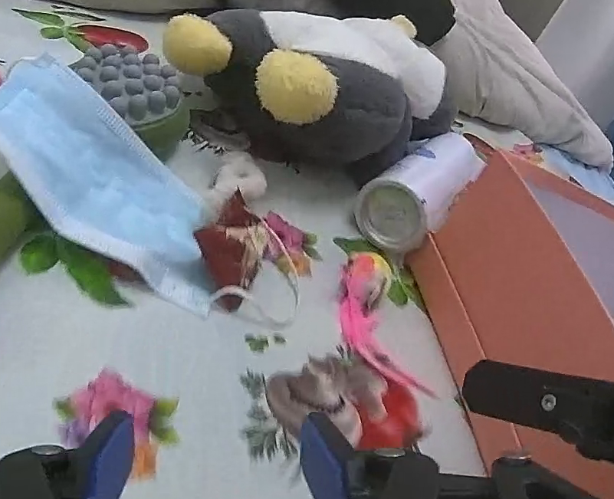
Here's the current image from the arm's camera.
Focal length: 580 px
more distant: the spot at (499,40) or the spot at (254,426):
The spot at (499,40)
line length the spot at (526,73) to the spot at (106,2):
73.2 centimeters
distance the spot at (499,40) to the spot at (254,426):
101.0 centimeters
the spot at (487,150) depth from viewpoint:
76.2 centimeters
